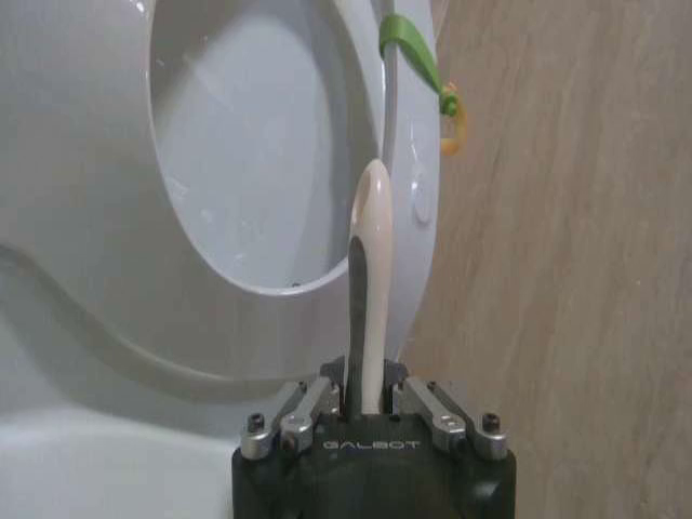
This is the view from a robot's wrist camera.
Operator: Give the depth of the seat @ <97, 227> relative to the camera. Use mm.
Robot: Looks like 209 mm.
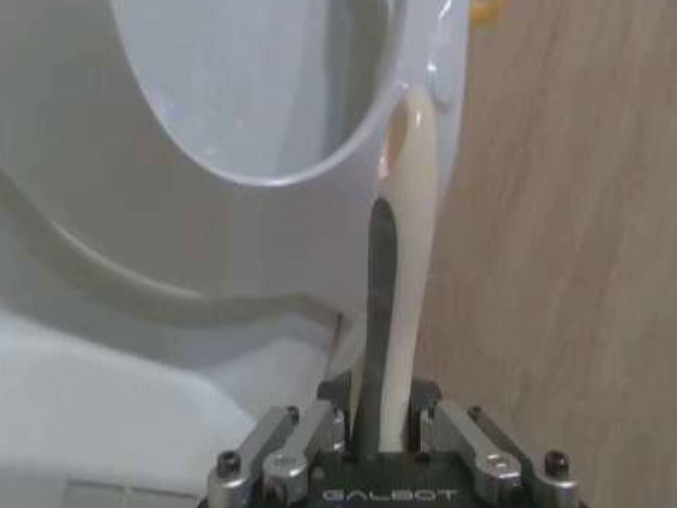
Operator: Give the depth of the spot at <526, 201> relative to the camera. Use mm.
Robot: Looks like 696 mm.
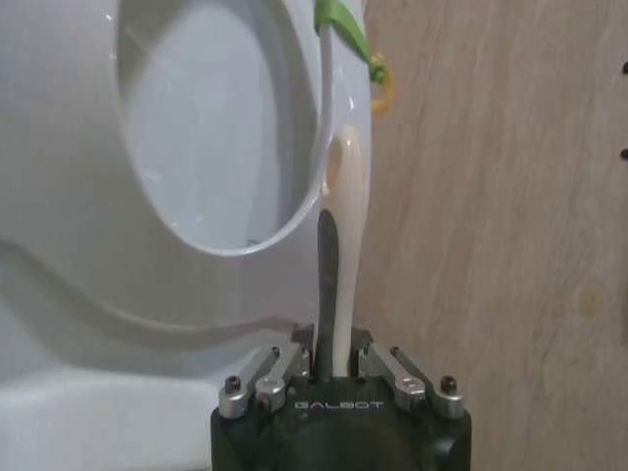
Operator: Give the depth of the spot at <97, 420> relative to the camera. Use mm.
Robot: Looks like 259 mm.
